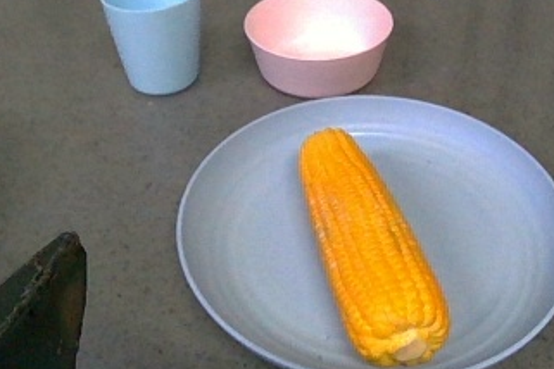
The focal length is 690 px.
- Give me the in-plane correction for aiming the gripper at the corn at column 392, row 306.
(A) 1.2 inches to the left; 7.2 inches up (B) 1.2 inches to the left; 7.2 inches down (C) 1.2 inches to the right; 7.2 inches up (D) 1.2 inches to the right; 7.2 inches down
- D
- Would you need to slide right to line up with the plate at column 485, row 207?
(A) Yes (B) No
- A
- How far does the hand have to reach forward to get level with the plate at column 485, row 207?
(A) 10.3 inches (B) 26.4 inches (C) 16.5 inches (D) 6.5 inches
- A
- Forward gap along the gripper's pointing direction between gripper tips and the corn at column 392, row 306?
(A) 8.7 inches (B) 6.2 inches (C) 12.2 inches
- B
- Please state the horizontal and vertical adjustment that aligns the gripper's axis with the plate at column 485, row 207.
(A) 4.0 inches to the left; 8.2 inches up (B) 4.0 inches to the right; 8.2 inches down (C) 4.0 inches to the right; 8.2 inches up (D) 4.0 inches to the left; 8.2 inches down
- B
